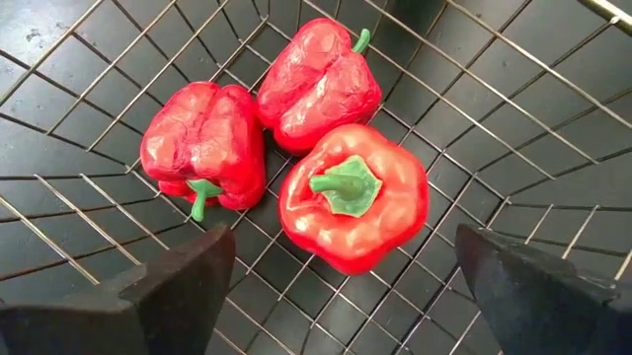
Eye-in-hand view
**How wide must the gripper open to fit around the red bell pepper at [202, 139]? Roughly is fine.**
7 centimeters

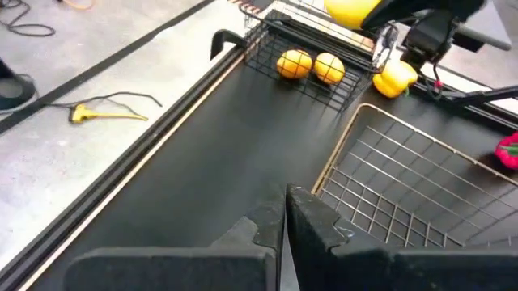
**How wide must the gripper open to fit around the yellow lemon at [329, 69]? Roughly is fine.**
7 centimeters

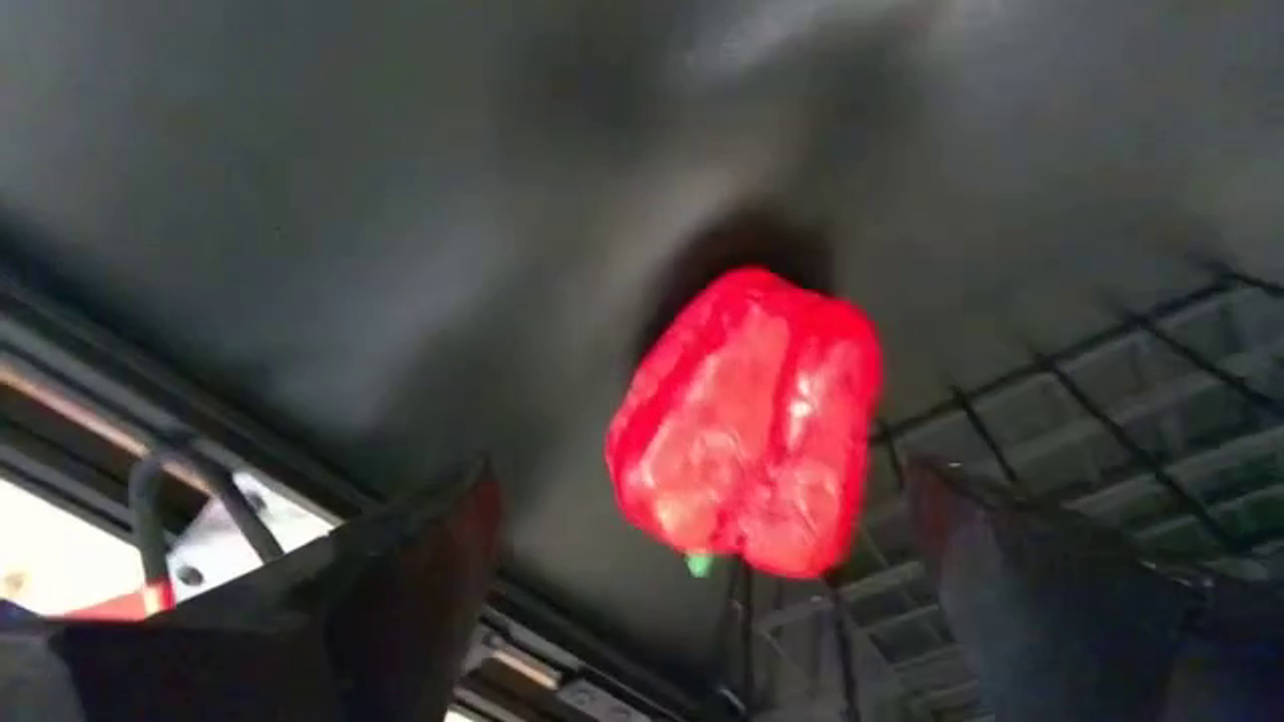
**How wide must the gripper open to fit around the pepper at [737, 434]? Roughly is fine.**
6 centimeters

